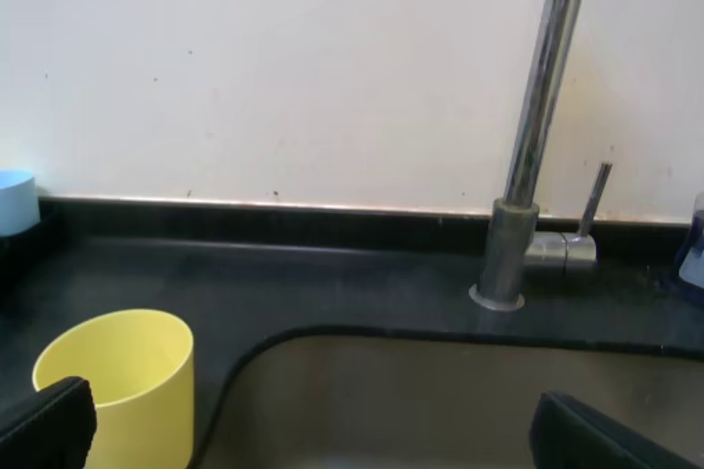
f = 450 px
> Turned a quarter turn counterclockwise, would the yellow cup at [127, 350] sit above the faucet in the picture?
no
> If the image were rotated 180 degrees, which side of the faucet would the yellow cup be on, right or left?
right
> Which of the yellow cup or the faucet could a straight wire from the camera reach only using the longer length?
the faucet
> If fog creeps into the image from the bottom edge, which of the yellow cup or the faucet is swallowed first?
the yellow cup
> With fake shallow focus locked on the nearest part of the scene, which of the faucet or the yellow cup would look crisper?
the yellow cup
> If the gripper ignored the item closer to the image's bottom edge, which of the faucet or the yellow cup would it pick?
the faucet
